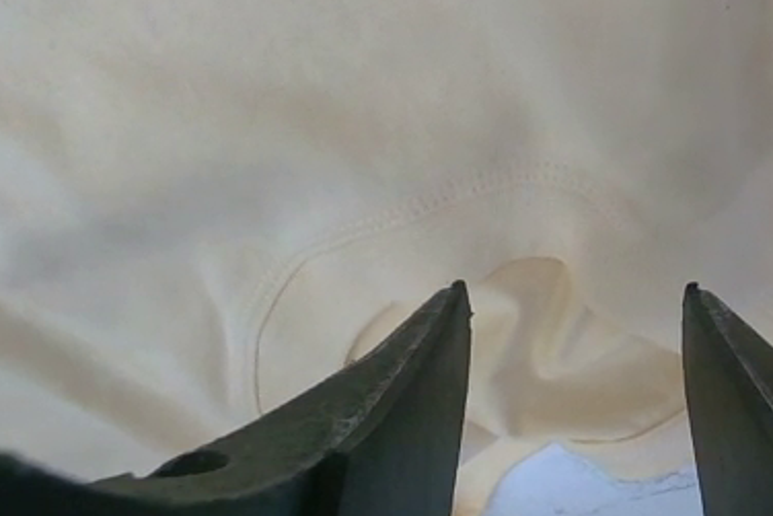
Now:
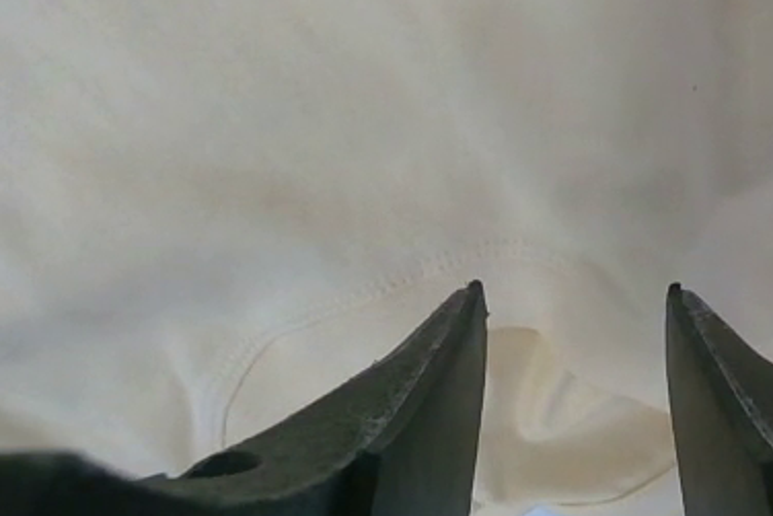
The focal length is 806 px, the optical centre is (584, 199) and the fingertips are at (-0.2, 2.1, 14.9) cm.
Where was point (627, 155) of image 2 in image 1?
[664, 86]
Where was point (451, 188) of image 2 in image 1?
[486, 107]
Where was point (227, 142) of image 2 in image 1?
[264, 53]
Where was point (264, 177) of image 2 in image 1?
[300, 91]
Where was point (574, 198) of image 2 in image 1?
[609, 124]
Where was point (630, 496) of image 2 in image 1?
[646, 435]
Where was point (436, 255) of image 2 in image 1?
[470, 177]
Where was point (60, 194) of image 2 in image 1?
[98, 102]
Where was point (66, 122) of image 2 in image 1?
[106, 27]
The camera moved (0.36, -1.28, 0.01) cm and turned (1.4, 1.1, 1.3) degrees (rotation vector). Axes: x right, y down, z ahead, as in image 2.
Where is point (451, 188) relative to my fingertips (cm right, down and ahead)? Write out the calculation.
Match in image 1: (486, 107)
Lens distortion: small
Without the rotation = (486, 107) rotated by (-1.4, -1.1, -1.3) degrees = (469, 129)
Parallax in y = 129 − 188 = -59 px
Pixels from centre = 129 − 199 = -70 px
Depth = (focal length × move down − pixels from centre × move ahead) ÷ parallax = (806 × (-1.28) − (-70) × 0.01) ÷ (-59) = (-1031.68 − (-0.7)) ÷ (-59) = -1030.98 ÷ (-59) = 17.5 cm
Right of the camera = (x − centre x) × depth ÷ focal length = (451 − 584) × 17.5 ÷ 806 = -2.9 cm
Down from the camera = (y − centre y) × depth ÷ focal length = (188 − 199) × 17.5 ÷ 806 = -0.2 cm
From the fingertips = (right, down, depth) − fingertips = (-2.9, -0.2, 17.5) − (-0.2, 2.1, 14.9) = (-2.7, -2.3, 2.6) cm
Is that point where the fingertips would close? no
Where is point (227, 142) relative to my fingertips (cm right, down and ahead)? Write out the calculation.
Match in image 1: (264, 53)
Lens distortion: small
Without the rotation = (264, 53) rotated by (-1.4, -1.1, -1.3) degrees = (244, 80)
Parallax in y = 80 − 142 = -62 px
Pixels from centre = 80 − 199 = -119 px
Depth = (focal length × move down − pixels from centre × move ahead) ÷ parallax = (806 × (-1.28) − (-119) × 0.01) ÷ (-62) = (-1031.68 − (-1.19)) ÷ (-62) = -1030.49 ÷ (-62) = 16.6 cm
Right of the camera = (x − centre x) × depth ÷ focal length = (227 − 584) × 16.6 ÷ 806 = -7.4 cm
Down from the camera = (y − centre y) × depth ÷ focal length = (142 − 199) × 16.6 ÷ 806 = -1.2 cm
From the fingertips = (right, down, depth) − fingertips = (-7.4, -1.2, 16.6) − (-0.2, 2.1, 14.9) = (-7.2, -3.3, 1.7) cm
Is that point where the fingertips would close? no
